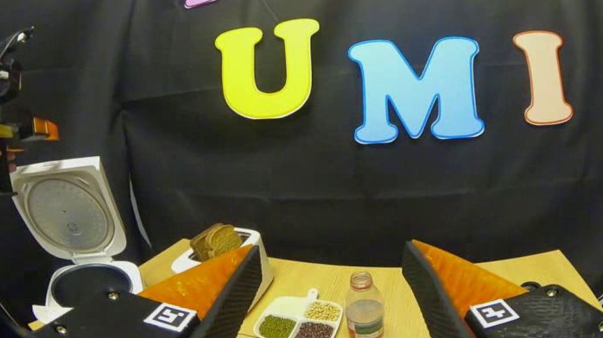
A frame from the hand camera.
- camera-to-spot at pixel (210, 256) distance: 49.6 cm
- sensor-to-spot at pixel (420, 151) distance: 64.0 cm
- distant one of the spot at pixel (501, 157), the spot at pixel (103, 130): the spot at pixel (103, 130)
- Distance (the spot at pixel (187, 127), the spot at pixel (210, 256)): 51.5 cm
